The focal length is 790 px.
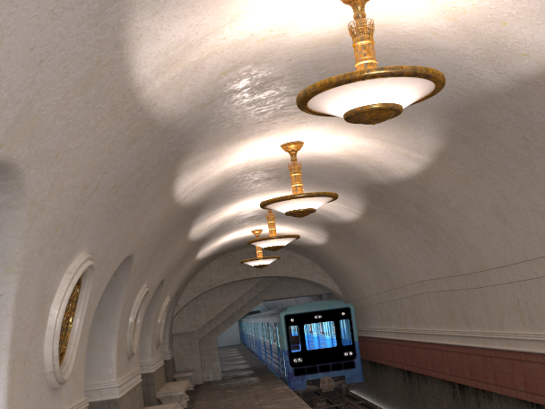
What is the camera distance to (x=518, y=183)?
8.67m

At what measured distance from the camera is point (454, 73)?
7.06 metres

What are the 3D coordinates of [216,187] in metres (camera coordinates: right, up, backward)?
(-0.81, 0.24, -11.57)

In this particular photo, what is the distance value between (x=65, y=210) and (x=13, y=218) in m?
0.90

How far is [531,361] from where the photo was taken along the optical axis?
1046cm

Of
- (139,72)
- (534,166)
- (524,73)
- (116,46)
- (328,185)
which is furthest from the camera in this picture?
(328,185)

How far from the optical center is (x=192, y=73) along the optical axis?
5.96 meters

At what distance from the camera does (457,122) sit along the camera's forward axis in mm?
8235

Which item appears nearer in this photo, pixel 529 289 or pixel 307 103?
pixel 307 103

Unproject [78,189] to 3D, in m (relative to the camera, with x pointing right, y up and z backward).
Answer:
(-1.44, 0.11, -5.96)

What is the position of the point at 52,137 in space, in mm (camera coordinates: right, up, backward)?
(-1290, 391, -4713)

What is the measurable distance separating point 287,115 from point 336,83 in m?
3.75

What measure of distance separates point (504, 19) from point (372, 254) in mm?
11682

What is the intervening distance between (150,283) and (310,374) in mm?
9527

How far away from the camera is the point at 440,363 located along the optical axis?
14.9 meters

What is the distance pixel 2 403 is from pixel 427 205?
24.8 feet

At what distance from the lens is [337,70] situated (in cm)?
729

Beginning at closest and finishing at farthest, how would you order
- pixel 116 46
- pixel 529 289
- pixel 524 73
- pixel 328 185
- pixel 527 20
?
pixel 116 46 → pixel 527 20 → pixel 524 73 → pixel 529 289 → pixel 328 185

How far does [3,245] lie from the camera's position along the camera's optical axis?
5.20 metres

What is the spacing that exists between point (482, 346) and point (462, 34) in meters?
7.20

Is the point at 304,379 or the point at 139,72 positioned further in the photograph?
the point at 304,379

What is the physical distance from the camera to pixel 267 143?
9901 mm

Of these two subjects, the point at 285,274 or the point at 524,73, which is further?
the point at 285,274
